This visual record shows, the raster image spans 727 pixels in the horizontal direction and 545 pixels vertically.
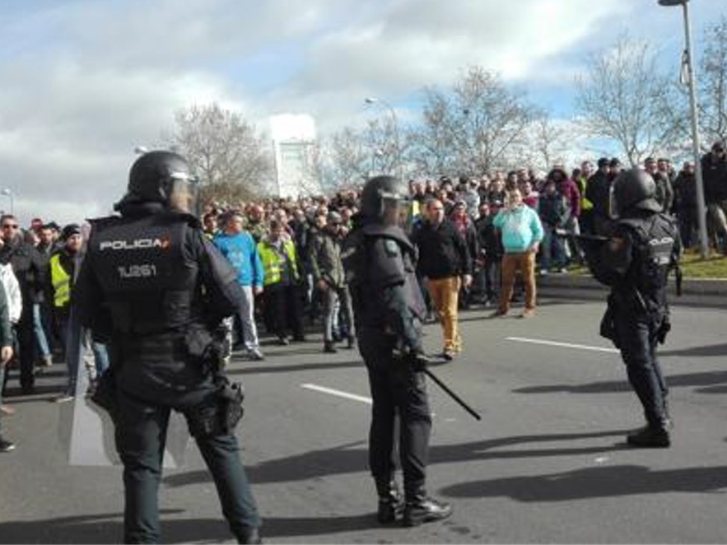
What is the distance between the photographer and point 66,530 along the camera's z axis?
5.69 m

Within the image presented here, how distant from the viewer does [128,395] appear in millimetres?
4310

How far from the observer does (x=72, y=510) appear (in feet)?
20.0

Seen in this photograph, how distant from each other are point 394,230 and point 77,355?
1791 millimetres

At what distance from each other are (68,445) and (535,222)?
1001cm

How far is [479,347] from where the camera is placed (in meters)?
11.7

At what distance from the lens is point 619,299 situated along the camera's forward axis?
670 centimetres

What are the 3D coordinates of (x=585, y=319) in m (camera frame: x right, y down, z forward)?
(3.05, 0.65, 13.33)

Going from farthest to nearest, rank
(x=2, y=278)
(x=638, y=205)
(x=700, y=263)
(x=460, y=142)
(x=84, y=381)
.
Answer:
1. (x=460, y=142)
2. (x=700, y=263)
3. (x=2, y=278)
4. (x=638, y=205)
5. (x=84, y=381)

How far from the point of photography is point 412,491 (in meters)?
5.25

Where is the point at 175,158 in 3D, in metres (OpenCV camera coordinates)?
(-0.86, -0.52, 4.49)

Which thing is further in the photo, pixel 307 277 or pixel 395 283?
pixel 307 277

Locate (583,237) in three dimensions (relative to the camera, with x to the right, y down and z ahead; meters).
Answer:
(1.51, -0.24, 6.67)

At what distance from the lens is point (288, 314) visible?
1443 cm

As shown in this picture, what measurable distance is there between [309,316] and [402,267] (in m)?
11.2

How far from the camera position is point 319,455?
23.0 feet

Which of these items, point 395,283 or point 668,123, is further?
point 668,123

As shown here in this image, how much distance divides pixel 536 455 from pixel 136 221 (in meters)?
3.42

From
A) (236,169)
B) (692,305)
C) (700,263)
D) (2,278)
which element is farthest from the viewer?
(236,169)

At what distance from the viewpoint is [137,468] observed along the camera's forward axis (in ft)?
13.9

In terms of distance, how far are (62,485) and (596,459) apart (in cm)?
359

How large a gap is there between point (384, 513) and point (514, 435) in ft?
6.73

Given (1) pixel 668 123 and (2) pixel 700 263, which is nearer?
(2) pixel 700 263
